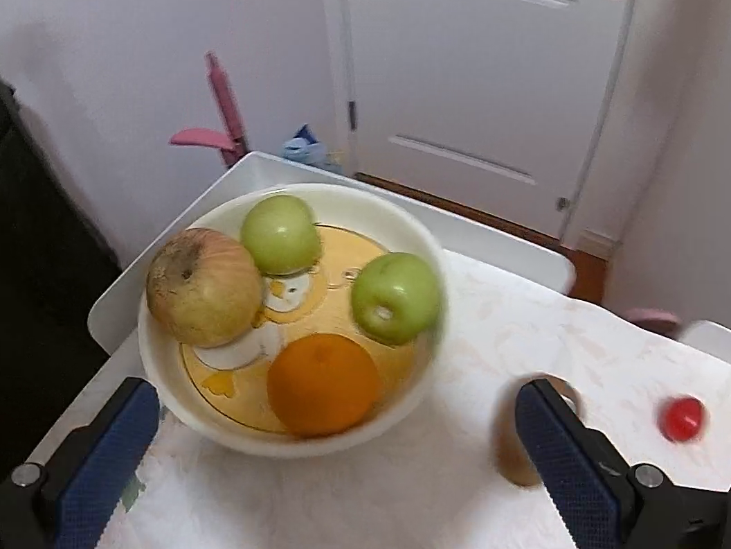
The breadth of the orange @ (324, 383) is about 5.7 cm.
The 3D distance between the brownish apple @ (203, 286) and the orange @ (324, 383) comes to 8.3 cm.
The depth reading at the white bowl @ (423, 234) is 27.5 cm.
